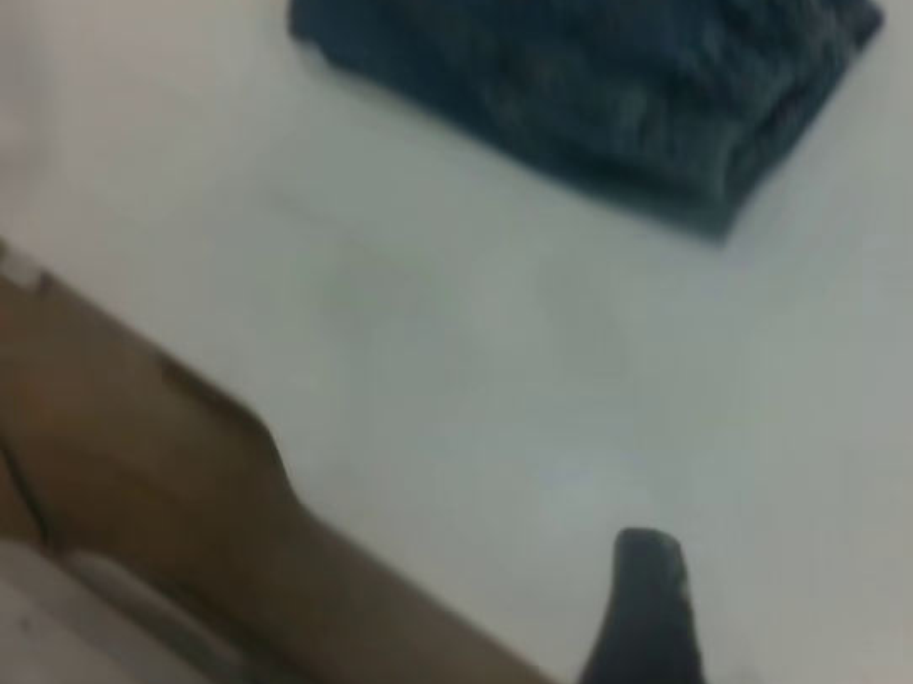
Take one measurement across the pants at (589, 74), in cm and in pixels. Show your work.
True size ≈ 25.9 cm
Endpoints: (354, 74), (844, 74)
Size in pixels = 844 - 354 = 490 px
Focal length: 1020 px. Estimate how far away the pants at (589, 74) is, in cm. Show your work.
Distance from the camera = focal length · true size / size in pixels = 1020 · 25.9 / 490 = 53.9 cm
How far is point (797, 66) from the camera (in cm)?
52.7
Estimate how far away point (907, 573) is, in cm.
48.7
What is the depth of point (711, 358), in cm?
51.4
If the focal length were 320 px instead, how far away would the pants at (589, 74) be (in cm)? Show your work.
Distance from the camera = focal length · true size / size in pixels = 320 · 25.9 / 490 = 16.9 cm
